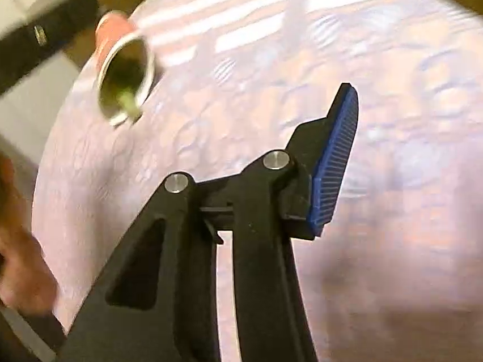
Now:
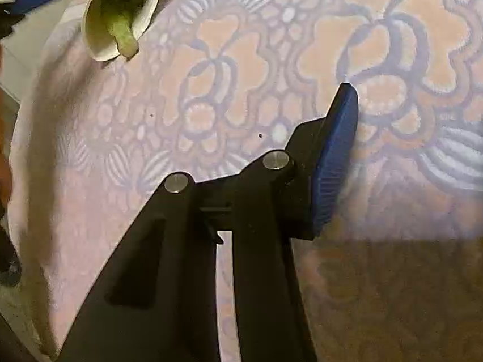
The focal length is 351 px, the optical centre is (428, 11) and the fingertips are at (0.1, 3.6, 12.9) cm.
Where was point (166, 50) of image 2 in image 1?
[162, 114]
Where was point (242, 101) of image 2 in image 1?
[216, 146]
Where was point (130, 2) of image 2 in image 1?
[132, 79]
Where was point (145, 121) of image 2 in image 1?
[151, 165]
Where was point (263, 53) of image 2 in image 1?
[228, 113]
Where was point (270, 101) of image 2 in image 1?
[233, 145]
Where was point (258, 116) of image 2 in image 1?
[225, 156]
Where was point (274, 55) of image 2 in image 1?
[234, 114]
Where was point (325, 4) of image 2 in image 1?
[265, 77]
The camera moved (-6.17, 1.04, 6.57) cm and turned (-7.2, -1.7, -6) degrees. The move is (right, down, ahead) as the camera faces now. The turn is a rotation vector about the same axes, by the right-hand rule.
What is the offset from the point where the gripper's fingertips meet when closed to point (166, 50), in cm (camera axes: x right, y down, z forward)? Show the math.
In image 1: (162, 114)
Lens distortion: too large to triangulate
Estimated depth: about 17.4 cm
Right of the camera: about -16.5 cm
Down from the camera: about 2.5 cm
From the fingertips = (right, down, depth) - fingertips = (-16.5, 2.5, 17.4) - (0.1, 3.6, 12.9) = (-16.6, -1.1, 4.5) cm
Between the fingers? no
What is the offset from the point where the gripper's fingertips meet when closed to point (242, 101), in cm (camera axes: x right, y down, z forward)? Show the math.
In image 1: (216, 146)
Lens distortion: too large to triangulate
Estimated depth: about 14.8 cm
Right of the camera: about -9.0 cm
Down from the camera: about 4.3 cm
From the fingertips = (right, down, depth) - fingertips = (-9.0, 4.3, 14.8) - (0.1, 3.6, 12.9) = (-9.1, 0.7, 1.9) cm
Between the fingers? no
